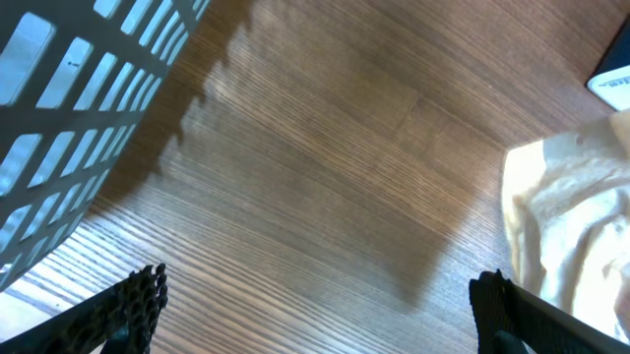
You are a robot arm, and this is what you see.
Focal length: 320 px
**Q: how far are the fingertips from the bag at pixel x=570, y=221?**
Approximately 14.7 in.

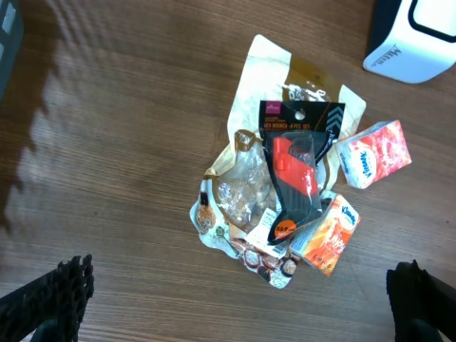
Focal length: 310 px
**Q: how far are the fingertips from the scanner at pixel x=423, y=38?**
Approximately 13.0 in.

